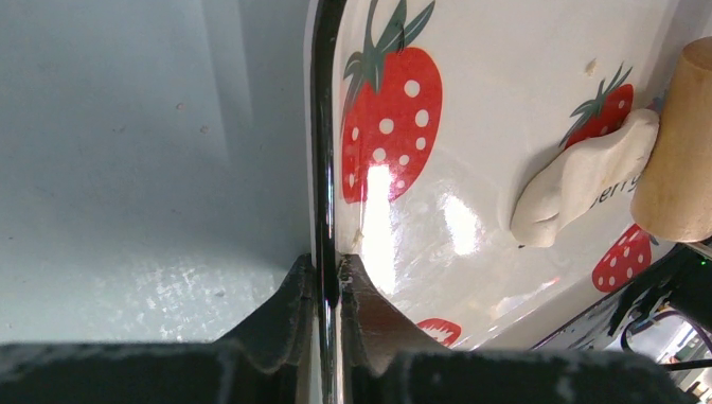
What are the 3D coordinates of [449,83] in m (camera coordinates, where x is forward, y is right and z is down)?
(0.140, 0.028, -0.036)

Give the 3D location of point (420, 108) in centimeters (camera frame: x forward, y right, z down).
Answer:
(13.9, 1.9, -2.8)

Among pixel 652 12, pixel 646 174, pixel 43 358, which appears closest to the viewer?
pixel 43 358

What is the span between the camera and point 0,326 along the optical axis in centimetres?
9.9

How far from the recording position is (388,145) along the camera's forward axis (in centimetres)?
13.9

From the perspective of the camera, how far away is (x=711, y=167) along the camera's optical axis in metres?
0.217

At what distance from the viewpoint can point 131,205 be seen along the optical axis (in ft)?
0.338

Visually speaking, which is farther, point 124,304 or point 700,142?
point 700,142

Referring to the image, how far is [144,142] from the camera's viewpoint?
3.83 inches

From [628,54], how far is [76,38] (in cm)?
20.3

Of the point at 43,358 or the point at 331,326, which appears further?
the point at 331,326

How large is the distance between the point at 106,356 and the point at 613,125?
0.794 feet

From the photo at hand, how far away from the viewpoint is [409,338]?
0.081 metres

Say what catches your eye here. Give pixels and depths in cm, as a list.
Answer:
- cream rectangular strawberry-printed tray (321,109): 10.9 cm
- light wooden rolling pin (702,130): 20.9 cm

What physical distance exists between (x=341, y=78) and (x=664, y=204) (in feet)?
0.689

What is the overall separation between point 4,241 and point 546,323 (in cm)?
32.9

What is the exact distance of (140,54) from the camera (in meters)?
0.088

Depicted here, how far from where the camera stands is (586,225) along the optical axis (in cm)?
27.2
